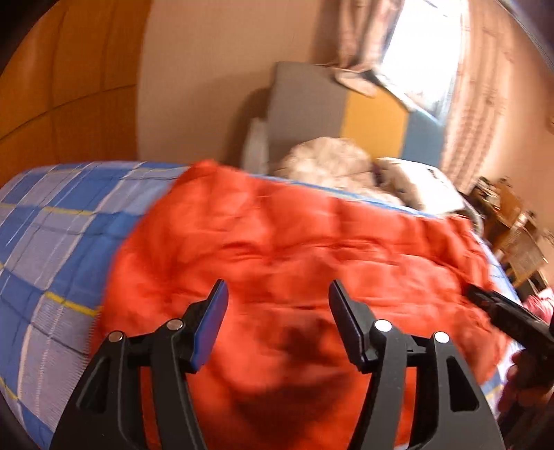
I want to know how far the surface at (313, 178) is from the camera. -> Its depth is about 708 millimeters.
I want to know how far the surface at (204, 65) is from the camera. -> Its depth is about 940 millimeters.
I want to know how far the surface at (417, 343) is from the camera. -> Its depth is about 65 millimeters.
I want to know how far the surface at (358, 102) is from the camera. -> Its depth is about 876 millimeters.
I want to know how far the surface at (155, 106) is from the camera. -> Its depth is about 1065 millimeters.
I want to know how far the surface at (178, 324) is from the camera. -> Its depth is about 70 millimeters.
